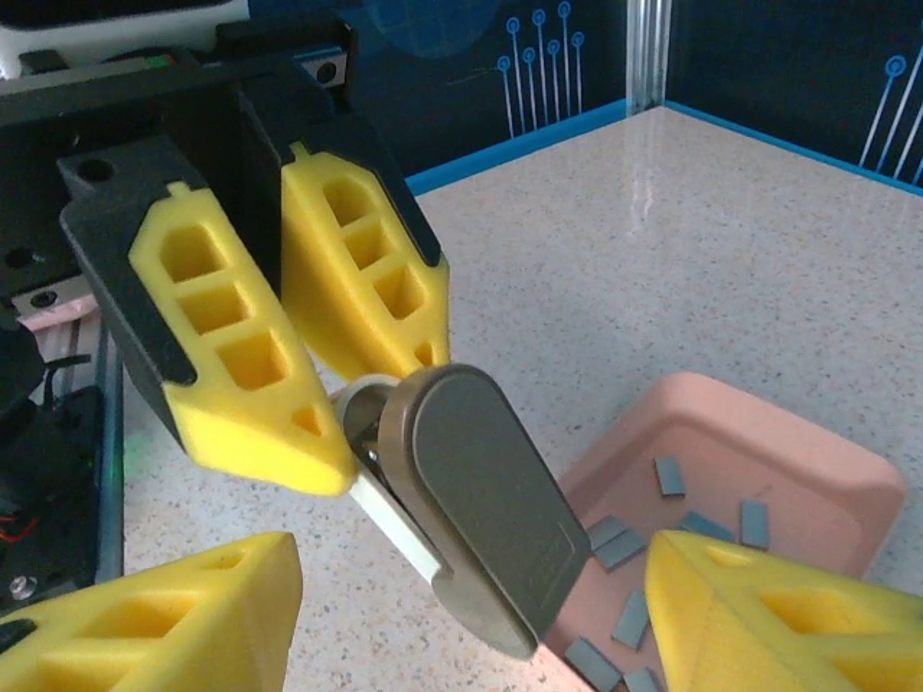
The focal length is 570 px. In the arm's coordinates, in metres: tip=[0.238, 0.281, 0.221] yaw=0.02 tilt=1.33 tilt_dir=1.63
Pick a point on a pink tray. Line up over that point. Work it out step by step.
Pink tray: at (834, 496)
Going straight down, the gripper lands at: (492, 635)
Error right in the image: about 0.172 m
Error up in the image: about 0.133 m
Image right, in the arm's axes = (cos(yaw), sin(yaw)) = (cos(0.02), sin(0.02)) = (1.000, 0.020)
Image up, in the arm's axes = (-sin(yaw), cos(yaw)) = (-0.020, 1.000)
Move = error right * image right + error up * image up = 0.172 * (1.000, 0.020) + 0.133 * (-0.020, 1.000) = (0.169, 0.136) m
Target = tip + move = (0.238, 0.281) + (0.169, 0.136) = (0.407, 0.417) m
Distance to move = sqrt(0.169^2 + 0.136^2) = 0.217 m
Lined up before moving (within 0.02 m)? 0.217 >= 0.02, so no
